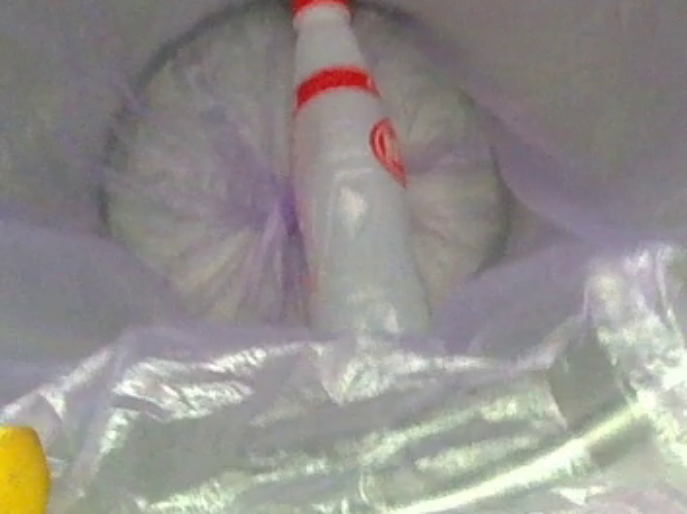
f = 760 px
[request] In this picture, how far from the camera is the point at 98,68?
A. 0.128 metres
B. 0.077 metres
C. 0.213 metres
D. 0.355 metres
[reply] D. 0.355 metres
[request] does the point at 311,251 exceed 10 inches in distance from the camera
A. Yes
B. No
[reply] A. Yes
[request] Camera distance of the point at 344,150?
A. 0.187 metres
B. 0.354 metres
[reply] B. 0.354 metres
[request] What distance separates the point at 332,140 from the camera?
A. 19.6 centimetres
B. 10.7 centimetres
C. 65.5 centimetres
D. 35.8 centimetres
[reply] D. 35.8 centimetres
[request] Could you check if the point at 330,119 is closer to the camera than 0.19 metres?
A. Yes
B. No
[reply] B. No
